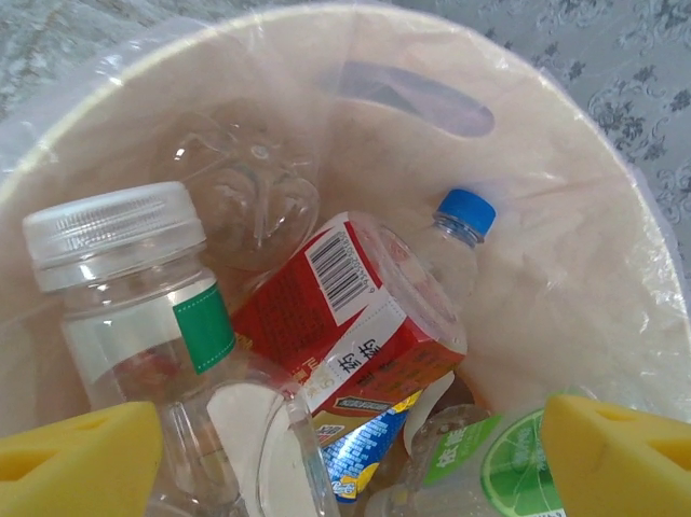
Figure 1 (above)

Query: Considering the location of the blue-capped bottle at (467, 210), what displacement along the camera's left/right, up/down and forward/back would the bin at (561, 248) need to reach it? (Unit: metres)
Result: left by 0.05, up by 0.02, forward by 0.01
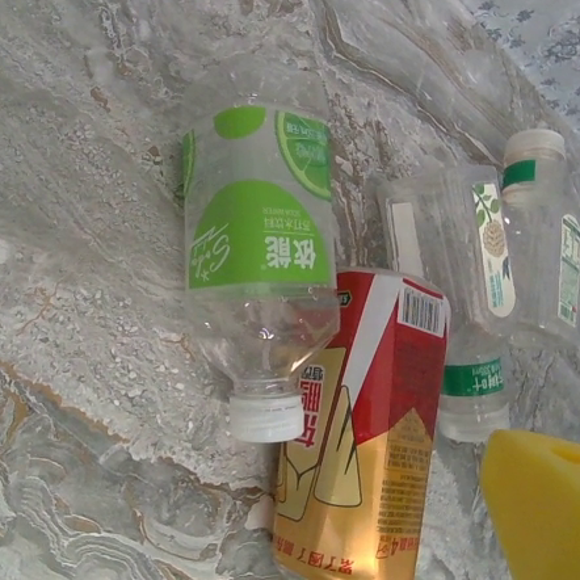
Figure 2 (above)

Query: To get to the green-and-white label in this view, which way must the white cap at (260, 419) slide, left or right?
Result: right
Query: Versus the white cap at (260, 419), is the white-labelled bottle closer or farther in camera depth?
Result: farther
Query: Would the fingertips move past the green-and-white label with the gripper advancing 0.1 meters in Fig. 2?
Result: No.
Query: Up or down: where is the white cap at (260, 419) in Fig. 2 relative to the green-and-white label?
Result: down
